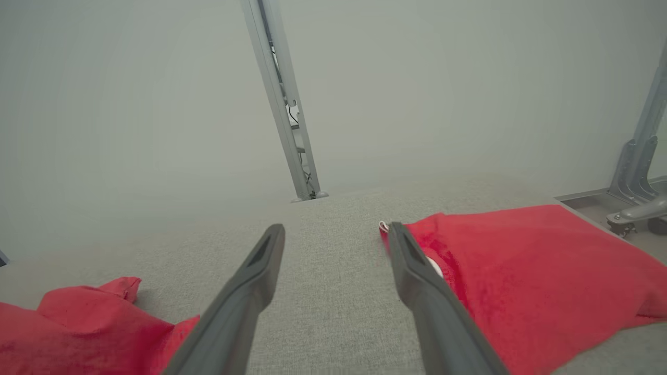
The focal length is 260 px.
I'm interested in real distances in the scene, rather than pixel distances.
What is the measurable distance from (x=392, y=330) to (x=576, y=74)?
84.6 centimetres

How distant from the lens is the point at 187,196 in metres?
0.734

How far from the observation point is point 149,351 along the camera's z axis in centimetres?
20.2

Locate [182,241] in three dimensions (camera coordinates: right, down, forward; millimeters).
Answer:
(-229, 52, 391)

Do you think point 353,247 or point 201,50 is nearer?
point 353,247

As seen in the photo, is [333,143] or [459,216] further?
[333,143]

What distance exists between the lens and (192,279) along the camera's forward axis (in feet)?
0.978

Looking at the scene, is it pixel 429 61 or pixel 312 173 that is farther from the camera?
pixel 312 173

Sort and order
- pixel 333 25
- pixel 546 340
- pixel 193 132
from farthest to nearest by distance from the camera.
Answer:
1. pixel 193 132
2. pixel 333 25
3. pixel 546 340

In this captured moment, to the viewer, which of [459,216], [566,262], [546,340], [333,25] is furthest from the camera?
[333,25]

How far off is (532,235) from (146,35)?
2.587ft

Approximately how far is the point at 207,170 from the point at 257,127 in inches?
7.32

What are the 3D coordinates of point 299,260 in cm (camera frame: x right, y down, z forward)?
(-3.8, 6.1, 29.5)

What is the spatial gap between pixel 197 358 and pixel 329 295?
7.74 inches

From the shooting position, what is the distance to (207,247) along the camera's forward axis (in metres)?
0.360

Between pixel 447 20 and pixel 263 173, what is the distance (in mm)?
583

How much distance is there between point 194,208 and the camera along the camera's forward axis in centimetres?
75.3

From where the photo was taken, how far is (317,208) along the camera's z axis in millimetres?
415

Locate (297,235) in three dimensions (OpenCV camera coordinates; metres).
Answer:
(-0.046, 0.037, 0.344)

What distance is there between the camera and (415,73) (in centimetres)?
62.4

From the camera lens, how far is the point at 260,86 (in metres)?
0.620

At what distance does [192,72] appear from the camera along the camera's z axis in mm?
593

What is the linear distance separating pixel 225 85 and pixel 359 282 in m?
0.588
